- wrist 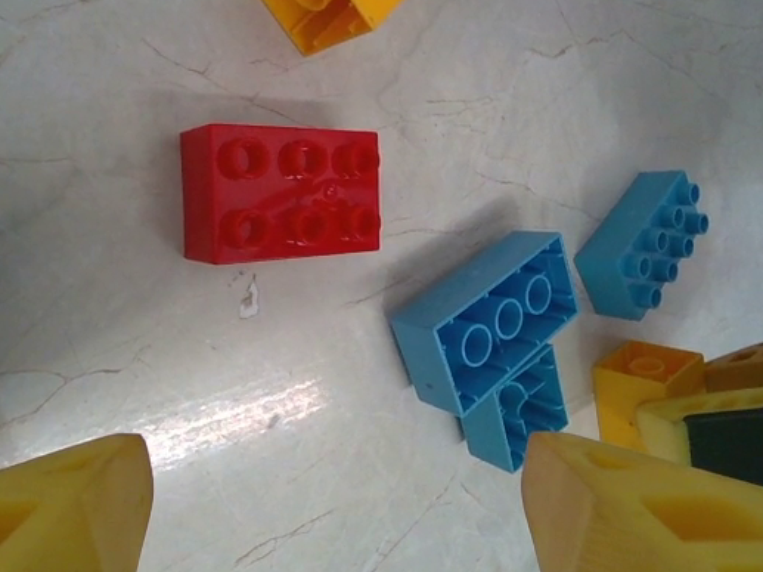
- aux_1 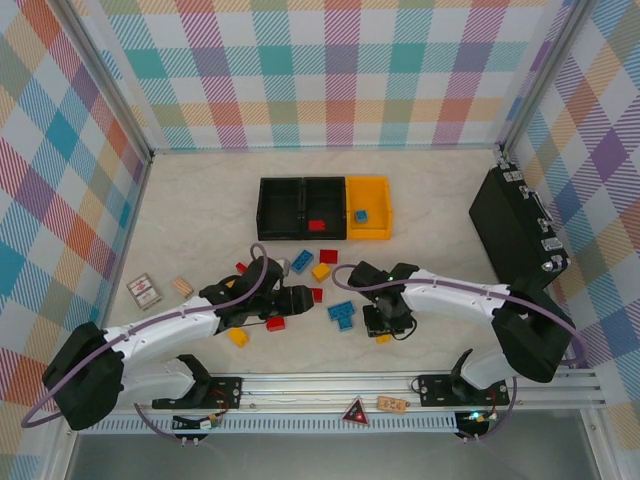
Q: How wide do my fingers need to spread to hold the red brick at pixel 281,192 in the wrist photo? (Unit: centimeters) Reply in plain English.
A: Probably around 3.1 centimeters.
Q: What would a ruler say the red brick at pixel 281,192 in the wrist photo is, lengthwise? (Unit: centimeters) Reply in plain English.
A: Somewhere around 5.0 centimeters.
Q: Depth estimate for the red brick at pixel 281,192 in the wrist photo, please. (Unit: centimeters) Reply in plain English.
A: 13.9 centimeters.
